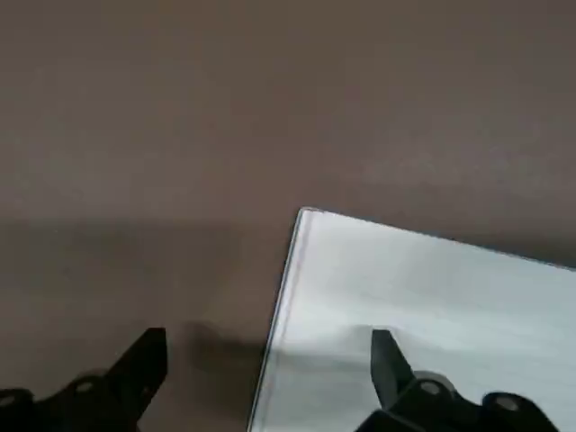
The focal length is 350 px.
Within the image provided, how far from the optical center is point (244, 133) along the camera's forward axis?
0.161 meters

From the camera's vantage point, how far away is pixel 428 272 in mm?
152

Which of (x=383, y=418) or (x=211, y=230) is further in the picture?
(x=211, y=230)

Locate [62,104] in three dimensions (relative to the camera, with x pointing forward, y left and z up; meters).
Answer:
(0.161, 0.106, 0.054)

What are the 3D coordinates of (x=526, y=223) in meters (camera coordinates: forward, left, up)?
(0.161, -0.110, -0.001)

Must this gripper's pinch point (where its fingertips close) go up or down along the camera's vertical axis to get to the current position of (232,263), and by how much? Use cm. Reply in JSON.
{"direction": "up", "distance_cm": 3.1}

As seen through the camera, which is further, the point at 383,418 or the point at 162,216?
the point at 162,216

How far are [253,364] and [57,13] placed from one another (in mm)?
186

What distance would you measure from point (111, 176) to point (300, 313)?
0.352 ft

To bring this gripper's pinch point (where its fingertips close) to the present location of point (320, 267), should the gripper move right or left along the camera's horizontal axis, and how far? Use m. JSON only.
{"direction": "right", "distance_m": 0.022}

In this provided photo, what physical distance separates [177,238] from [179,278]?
19 millimetres

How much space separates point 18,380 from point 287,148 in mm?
167

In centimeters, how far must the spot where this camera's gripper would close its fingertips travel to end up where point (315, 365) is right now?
2.5

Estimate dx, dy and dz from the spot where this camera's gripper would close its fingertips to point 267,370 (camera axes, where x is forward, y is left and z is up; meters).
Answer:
(0.003, 0.002, -0.018)

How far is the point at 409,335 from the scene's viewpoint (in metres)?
0.154

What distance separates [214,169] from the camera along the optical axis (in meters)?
0.161

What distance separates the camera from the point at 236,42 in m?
0.160

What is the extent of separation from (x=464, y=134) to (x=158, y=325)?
0.167 metres

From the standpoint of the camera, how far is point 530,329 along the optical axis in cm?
15.1

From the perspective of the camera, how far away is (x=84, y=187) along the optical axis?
16.1 cm

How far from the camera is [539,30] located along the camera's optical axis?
0.522 ft

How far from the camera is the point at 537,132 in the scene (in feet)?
0.525

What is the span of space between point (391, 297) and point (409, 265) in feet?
0.052

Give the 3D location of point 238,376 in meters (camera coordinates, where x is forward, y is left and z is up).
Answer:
(0.163, 0.024, -0.073)

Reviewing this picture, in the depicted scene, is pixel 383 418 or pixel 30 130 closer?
pixel 383 418
